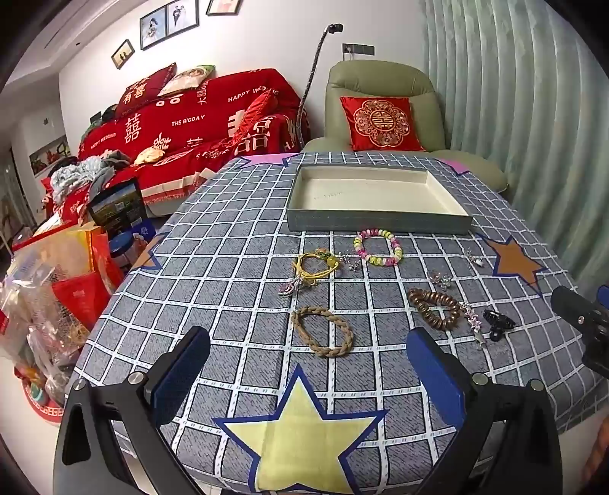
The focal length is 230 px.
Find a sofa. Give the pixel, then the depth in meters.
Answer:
(198, 126), 1.436 meters

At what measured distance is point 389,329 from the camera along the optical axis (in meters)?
0.208

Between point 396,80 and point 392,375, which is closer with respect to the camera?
point 392,375

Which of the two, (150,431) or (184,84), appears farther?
(184,84)

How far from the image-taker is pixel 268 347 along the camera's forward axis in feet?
0.662

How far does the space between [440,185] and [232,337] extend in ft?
1.480

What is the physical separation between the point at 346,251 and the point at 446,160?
0.630 m

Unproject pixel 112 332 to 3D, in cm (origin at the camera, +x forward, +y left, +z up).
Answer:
(20.3, 23.7, -8.7)

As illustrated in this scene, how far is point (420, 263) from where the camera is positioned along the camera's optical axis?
0.900ft

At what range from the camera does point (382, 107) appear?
105.3 cm

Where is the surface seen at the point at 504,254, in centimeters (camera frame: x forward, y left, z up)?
(27.8, -31.5, 1.0)

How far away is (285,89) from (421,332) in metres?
1.834

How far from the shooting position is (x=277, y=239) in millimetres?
326

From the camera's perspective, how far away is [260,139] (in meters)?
0.985

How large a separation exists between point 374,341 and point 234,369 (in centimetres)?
12.9

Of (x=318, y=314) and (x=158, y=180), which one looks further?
(x=158, y=180)

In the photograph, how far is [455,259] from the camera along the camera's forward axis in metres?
0.276

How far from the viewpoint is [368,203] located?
390 millimetres

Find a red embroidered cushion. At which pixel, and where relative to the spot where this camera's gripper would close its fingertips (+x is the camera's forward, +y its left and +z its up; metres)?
(381, 123), offset (0.923, -0.393, 0.762)

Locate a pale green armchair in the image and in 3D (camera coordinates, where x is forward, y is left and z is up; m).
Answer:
[381,82], at (1.098, -0.459, 1.112)

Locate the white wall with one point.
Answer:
[266,38]
